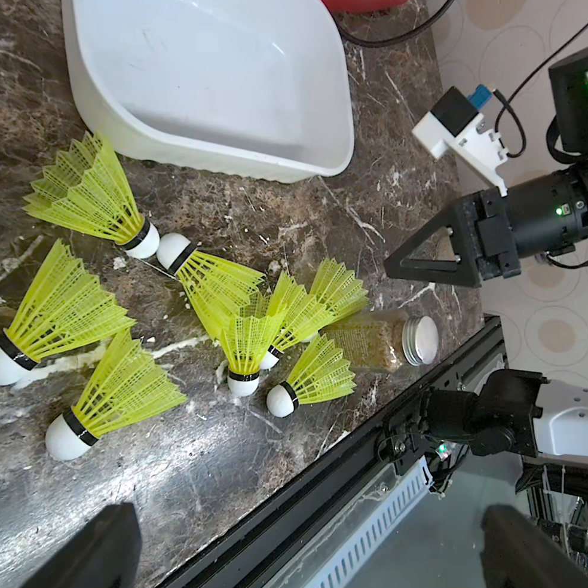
Input: A hand sweeping in sideways from the right side of the frame would come level with which one first, the spice jar or the shuttlecock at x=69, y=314?
Output: The spice jar.
Input: A mislabeled point sits on the spice jar although it was supposed to mark the shuttlecock. Is the mistake an offset to the left or right?
Output: Right.
Input: If the spice jar were moved to exactly where the shuttlecock is, would it look bigger in the photo?
Output: Yes.
